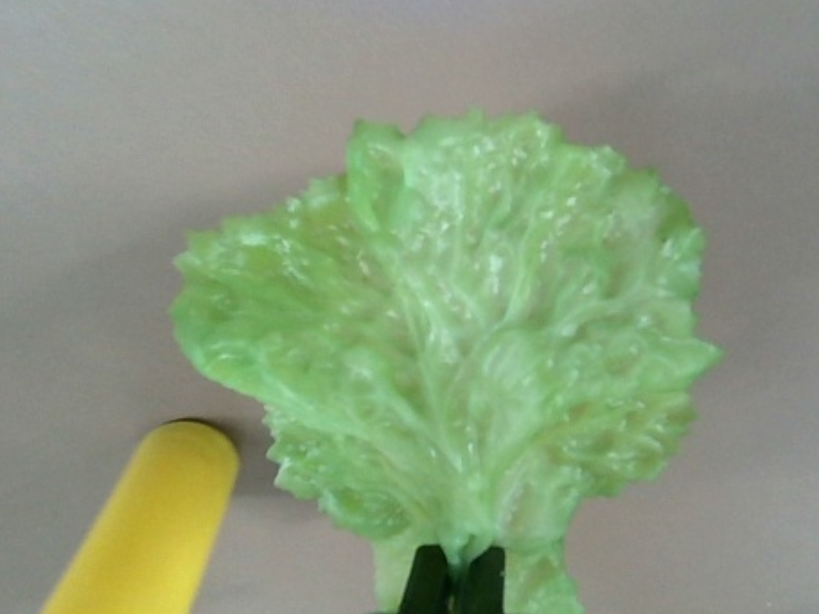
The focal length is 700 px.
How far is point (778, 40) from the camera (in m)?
0.289
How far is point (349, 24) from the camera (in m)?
0.265
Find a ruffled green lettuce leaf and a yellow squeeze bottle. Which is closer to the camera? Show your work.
Ruffled green lettuce leaf: at (460, 354), depth ≈ 15.8 cm
Yellow squeeze bottle: at (119, 596), depth ≈ 23.9 cm
Depths: 15.8 < 23.9
Closer: ruffled green lettuce leaf
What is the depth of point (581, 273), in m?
0.159
